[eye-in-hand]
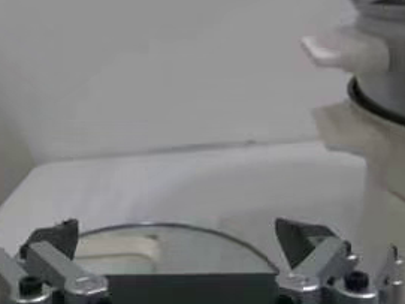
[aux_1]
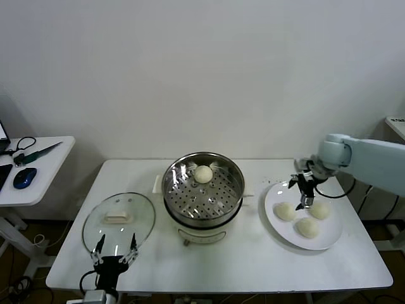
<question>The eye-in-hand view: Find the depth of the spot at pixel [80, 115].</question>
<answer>About 70.9 centimetres.</answer>
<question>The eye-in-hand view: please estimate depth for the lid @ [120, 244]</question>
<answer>About 36.4 centimetres.</answer>
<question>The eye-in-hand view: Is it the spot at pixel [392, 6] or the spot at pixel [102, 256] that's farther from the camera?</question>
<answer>The spot at pixel [102, 256].</answer>
